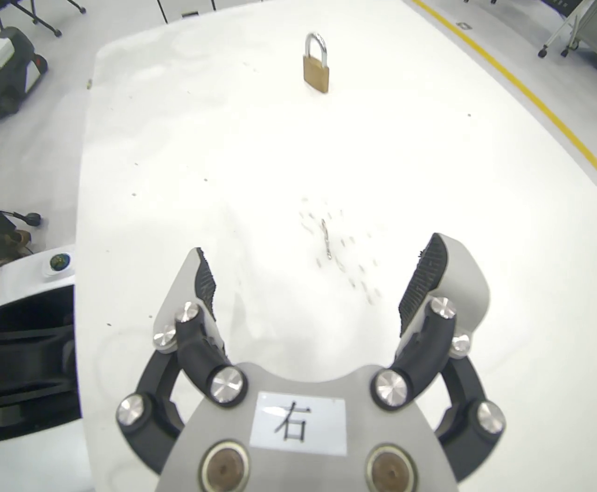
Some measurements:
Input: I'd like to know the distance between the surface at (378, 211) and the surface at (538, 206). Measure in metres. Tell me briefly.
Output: 0.173 metres or so.
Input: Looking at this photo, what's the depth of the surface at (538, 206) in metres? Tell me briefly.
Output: Looks like 0.227 metres.
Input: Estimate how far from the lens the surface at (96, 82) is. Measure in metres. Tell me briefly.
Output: That's 0.351 metres.
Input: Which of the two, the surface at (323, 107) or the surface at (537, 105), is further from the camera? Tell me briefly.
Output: I'd go with the surface at (537, 105).
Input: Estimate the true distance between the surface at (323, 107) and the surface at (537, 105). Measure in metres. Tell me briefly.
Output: 2.023 metres or so.
